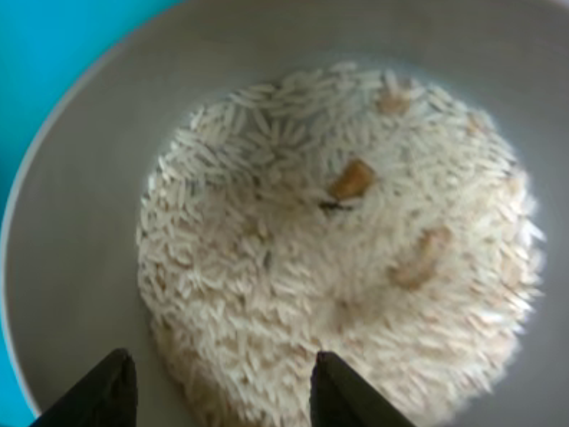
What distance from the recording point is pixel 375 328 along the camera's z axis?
0.12m

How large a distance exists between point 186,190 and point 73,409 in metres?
0.06

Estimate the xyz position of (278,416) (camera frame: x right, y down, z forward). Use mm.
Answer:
(-2, 50, 117)

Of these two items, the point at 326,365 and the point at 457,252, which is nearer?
the point at 326,365

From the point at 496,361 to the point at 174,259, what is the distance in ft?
0.27

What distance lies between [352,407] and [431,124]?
6.3cm

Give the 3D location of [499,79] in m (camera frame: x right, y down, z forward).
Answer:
(0.039, -0.025, 0.090)

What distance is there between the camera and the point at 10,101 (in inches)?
4.48

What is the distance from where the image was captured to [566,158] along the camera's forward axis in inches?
3.84

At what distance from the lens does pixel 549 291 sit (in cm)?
11.3

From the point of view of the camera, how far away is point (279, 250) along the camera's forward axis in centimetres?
11.7

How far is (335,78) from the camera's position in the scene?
4.03 inches

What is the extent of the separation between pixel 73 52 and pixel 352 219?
0.263ft

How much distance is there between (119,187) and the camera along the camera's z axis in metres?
0.10

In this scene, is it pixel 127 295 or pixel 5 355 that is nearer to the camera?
pixel 127 295

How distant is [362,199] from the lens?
0.11 meters

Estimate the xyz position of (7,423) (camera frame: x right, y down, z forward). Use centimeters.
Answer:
(-9.5, 7.3, 15.0)

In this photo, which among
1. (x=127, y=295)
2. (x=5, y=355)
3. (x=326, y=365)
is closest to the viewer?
(x=326, y=365)

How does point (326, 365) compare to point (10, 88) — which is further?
point (10, 88)

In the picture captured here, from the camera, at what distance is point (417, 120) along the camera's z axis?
0.11 meters

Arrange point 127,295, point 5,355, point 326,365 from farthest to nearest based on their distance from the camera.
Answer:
point 5,355 → point 127,295 → point 326,365

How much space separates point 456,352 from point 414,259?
2.6cm
